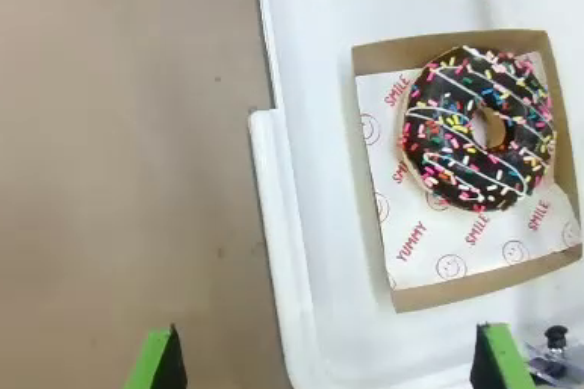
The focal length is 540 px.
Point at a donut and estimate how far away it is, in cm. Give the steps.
Pixel: (475, 176)
Edges: (466, 210), (489, 49)
Apparent size = √((489 − 466)² + (210 − 49)²) = 163 px
Actual size ≈ 9.0 cm
Depth = focal length × actual size ÷ apparent size = 540 × 9.0 ÷ 163 = 29.8 cm
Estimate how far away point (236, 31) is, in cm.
30.2
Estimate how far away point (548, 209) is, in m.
0.317
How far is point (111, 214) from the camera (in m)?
0.287
